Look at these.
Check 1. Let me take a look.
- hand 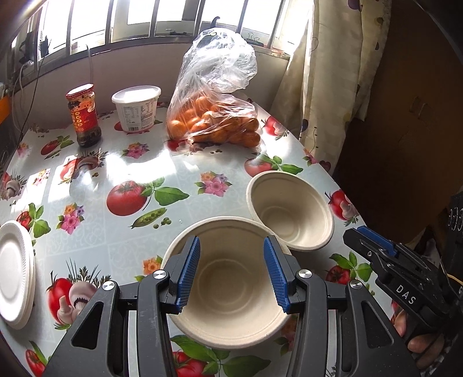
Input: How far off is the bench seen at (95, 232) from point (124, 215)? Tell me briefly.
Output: Close to 52mm.
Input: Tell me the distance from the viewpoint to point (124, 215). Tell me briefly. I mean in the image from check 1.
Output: That's 221mm.
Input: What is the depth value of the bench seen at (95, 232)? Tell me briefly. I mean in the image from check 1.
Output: About 192mm.
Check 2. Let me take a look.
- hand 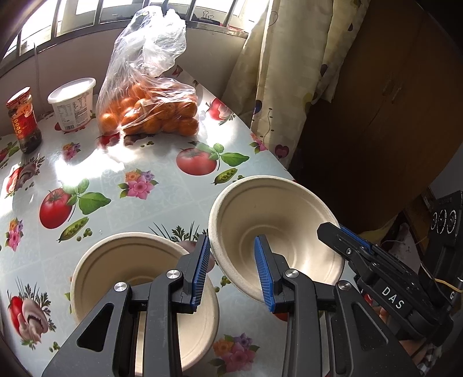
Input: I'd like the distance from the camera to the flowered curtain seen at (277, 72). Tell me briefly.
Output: Around 367mm.
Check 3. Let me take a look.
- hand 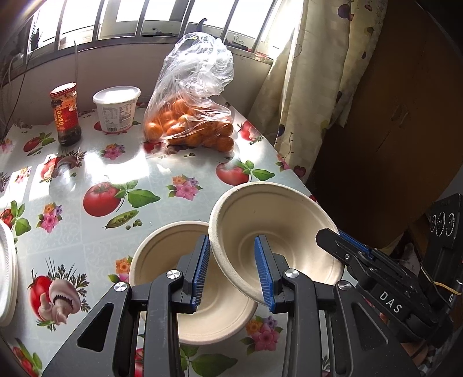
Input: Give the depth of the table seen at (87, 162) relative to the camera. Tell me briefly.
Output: I'd say 259mm.
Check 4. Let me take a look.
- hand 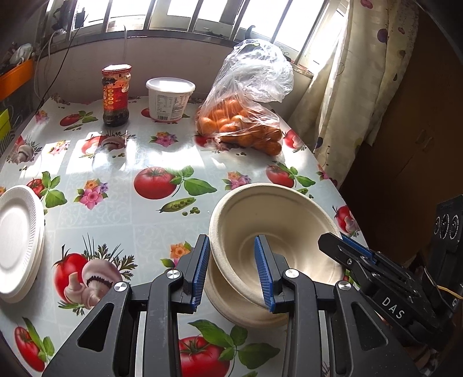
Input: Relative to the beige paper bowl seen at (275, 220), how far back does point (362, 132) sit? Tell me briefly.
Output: About 240mm.
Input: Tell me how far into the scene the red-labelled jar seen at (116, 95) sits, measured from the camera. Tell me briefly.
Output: 268mm.
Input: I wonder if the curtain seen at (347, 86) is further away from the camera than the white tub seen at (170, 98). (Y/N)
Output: Y.
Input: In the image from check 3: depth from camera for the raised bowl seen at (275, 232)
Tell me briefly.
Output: Around 190mm.
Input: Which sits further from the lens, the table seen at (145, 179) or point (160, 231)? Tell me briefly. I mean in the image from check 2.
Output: The table seen at (145, 179) is more distant.
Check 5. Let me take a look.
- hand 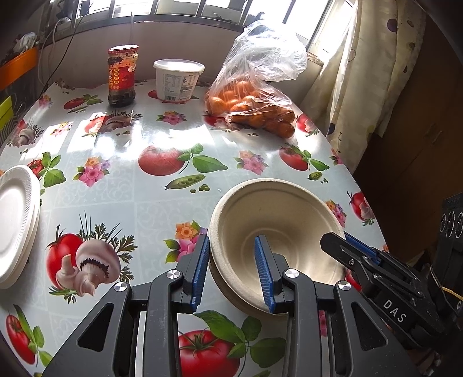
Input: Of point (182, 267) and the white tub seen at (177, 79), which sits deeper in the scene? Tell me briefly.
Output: I think the white tub seen at (177, 79).
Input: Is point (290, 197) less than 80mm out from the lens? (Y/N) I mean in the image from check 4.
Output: N.
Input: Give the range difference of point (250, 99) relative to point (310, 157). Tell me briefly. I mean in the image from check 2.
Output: That's about -282mm.
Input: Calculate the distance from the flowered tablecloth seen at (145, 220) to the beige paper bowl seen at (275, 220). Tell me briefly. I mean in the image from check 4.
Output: 165mm or so.
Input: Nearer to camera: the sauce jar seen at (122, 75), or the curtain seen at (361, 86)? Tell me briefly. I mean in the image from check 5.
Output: That would be the sauce jar.
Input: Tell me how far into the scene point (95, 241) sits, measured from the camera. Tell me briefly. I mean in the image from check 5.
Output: The depth is 145mm.
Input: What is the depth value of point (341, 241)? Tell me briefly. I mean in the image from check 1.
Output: Roughly 261mm from the viewpoint.
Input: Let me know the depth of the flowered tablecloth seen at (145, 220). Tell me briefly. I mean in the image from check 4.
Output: Estimated at 215mm.
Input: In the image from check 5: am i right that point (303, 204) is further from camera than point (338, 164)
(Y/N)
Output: N.
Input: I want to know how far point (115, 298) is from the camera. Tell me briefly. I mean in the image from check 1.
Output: 57mm or so.
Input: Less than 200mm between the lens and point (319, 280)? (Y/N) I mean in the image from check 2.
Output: Y.
